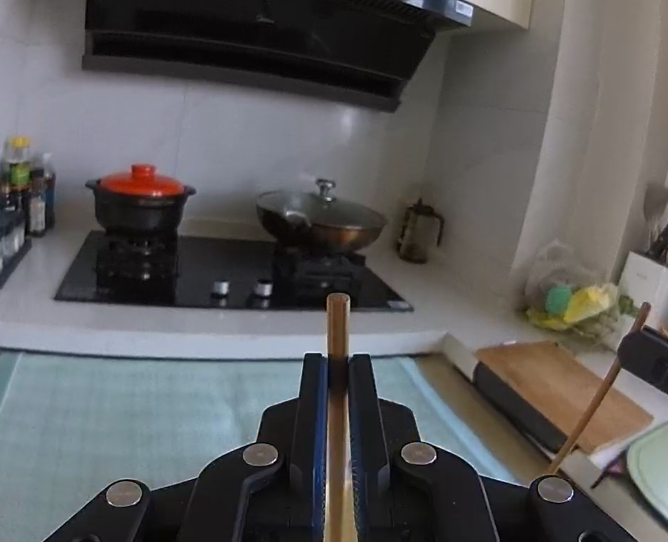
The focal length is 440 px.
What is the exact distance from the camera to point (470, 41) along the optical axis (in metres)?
1.17

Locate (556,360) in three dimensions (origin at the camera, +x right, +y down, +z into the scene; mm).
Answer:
(442, 183, 792)

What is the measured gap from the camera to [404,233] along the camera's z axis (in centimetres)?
136.2

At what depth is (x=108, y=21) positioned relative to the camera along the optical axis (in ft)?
2.65

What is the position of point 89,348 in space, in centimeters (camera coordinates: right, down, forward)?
(-40.7, 13.2, 65.0)

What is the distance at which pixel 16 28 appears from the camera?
74.4 centimetres

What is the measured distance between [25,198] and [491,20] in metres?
1.26

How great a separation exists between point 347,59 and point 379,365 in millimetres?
761

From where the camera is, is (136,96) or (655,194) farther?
(136,96)

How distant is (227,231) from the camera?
1244 mm

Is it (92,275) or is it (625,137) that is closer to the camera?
(92,275)

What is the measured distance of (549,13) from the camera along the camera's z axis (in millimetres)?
865

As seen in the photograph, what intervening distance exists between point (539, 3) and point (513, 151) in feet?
1.34

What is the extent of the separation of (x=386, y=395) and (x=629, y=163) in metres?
0.79

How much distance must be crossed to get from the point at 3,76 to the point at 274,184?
2.706 feet

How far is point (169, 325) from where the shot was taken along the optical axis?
719 mm

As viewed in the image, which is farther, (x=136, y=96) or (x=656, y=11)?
(x=136, y=96)

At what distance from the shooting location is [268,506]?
72 millimetres

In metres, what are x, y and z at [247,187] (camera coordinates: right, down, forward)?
(-0.248, -0.239, 1.238)

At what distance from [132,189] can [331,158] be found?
2.106 feet

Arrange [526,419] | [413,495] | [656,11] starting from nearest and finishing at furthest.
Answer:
[413,495], [526,419], [656,11]

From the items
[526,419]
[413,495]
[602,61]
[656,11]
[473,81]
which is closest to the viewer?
[413,495]

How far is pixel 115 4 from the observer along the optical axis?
77.8 cm
